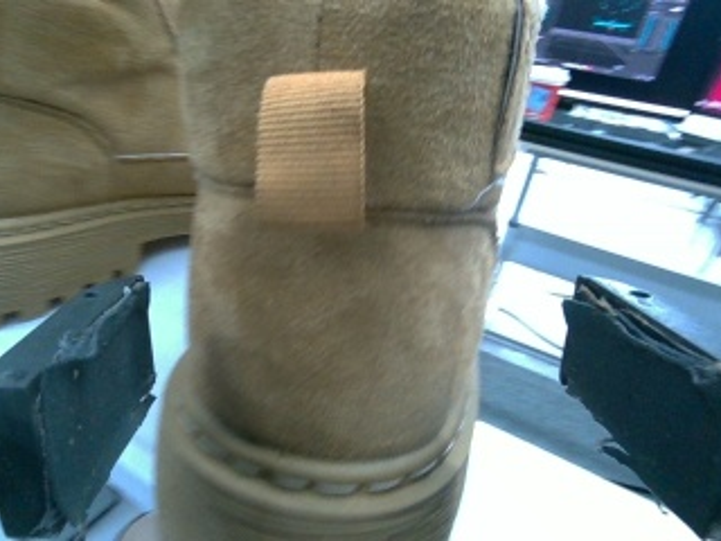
The surface at (575, 118) vs the surface at (575, 140): is the first one farther from the camera? Answer yes or no. Yes
In this picture, how far from the camera is the surface at (679, 176)? Use a full sentence. Seen from the camera, the surface at (679, 176) lies at a depth of 0.857m.
Which of the surface at (86, 152) and the surface at (104, 264) is the camera farther from? Use a full sentence. Of the surface at (86, 152) and the surface at (104, 264), the more remote from the camera is the surface at (104, 264).
Estimate the distance between the camera and the surface at (677, 91). Use a full sentence. Measured from the camera, the surface at (677, 91) is 1.383m away.
How far is the surface at (708, 28) from where the picture was taken? Use a full sentence. From the lens, the surface at (708, 28) is about 1.309m away.
